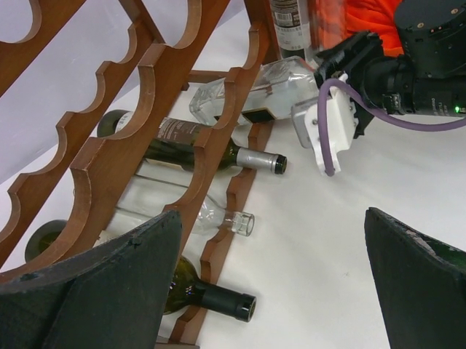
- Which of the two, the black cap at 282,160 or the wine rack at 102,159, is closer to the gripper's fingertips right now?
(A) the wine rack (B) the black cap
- A
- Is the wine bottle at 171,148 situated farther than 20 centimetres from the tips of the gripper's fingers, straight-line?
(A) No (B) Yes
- B
